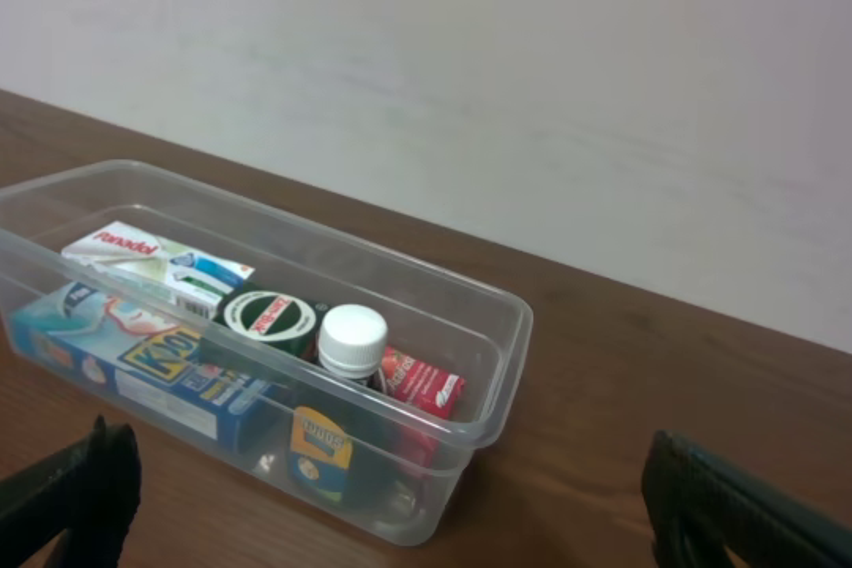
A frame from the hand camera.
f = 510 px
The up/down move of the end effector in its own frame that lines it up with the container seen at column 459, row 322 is 0.089 metres down.
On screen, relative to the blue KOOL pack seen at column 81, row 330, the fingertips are lower.
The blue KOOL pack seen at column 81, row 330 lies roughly 0.264 metres from the fingertips.
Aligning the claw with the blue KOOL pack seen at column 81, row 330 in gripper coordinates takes 0.178 metres to the left and 0.075 metres down.
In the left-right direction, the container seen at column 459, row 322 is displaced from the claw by 0.043 metres to the right.
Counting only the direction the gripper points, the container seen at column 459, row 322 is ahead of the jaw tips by 0.217 metres.
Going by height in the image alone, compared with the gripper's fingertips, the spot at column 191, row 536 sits lower.
